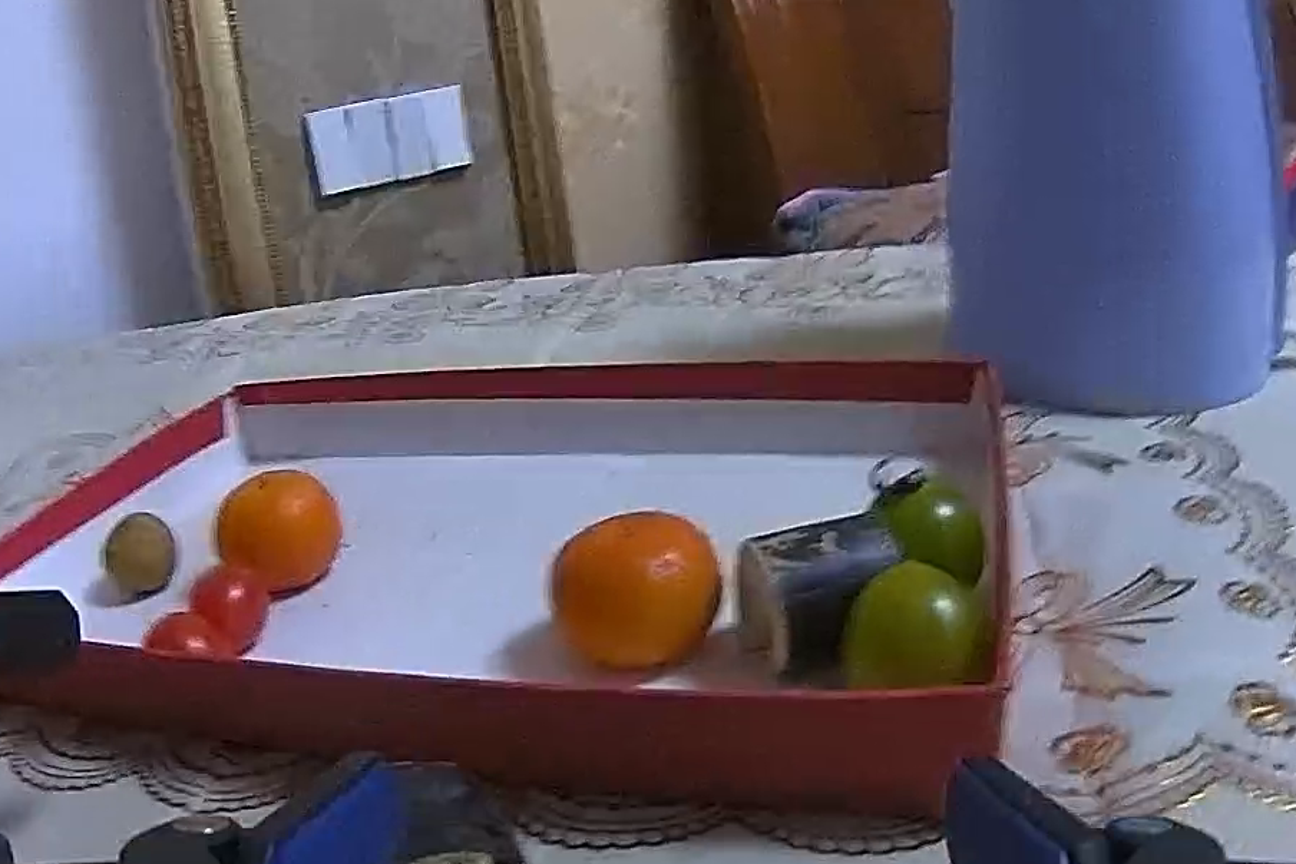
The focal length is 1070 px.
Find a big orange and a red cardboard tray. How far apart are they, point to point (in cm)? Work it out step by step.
Big orange: pixel (632, 581), depth: about 25.5 cm
Red cardboard tray: pixel (426, 645), depth: about 29.2 cm
Offset across the image: about 6.3 cm
Depth offset = 29.2 - 25.5 = 3.7 cm
Distance = sqrt(offset across the image^2 + depth offset^2) = sqrt(6.3^2 + 3.7^2) = 7.3 cm
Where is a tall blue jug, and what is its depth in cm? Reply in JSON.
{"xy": [1127, 225], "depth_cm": 36.9}
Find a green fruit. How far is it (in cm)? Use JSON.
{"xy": [912, 626], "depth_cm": 22.4}
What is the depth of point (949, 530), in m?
0.257
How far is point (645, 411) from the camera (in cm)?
38.7
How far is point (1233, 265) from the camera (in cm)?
37.1
